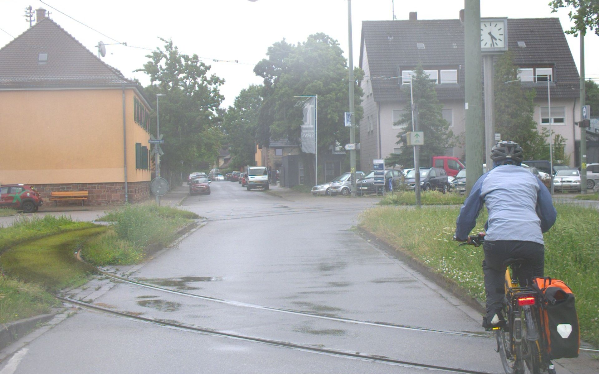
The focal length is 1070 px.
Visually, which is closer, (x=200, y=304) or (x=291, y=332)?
(x=291, y=332)

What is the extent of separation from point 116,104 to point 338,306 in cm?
4968

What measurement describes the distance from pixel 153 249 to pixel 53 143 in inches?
1649

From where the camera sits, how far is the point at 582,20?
28715 mm

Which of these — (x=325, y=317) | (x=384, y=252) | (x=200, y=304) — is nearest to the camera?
(x=325, y=317)

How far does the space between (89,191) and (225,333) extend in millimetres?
50969

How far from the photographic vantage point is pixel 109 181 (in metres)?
60.3

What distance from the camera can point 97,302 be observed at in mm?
12625

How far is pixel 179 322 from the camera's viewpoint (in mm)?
11271

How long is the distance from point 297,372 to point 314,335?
5.60ft

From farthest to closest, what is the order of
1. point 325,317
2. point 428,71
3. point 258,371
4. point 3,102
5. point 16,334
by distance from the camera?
point 428,71 > point 3,102 > point 325,317 > point 16,334 > point 258,371

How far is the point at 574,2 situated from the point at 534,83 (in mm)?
52512

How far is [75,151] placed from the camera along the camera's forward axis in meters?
60.1

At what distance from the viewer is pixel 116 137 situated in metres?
60.2

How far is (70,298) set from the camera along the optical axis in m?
13.4

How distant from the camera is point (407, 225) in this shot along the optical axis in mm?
23825

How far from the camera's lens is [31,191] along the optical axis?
55.5m

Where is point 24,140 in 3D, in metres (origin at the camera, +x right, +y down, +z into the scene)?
(-15.27, -2.36, 59.84)

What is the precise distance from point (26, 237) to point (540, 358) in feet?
69.1

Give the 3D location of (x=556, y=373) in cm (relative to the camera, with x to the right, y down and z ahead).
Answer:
(153, 112, 633)

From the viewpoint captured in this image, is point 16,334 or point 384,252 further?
point 384,252

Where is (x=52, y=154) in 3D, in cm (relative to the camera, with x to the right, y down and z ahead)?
(-1372, -158, 5996)

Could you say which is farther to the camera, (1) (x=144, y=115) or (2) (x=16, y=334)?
(1) (x=144, y=115)
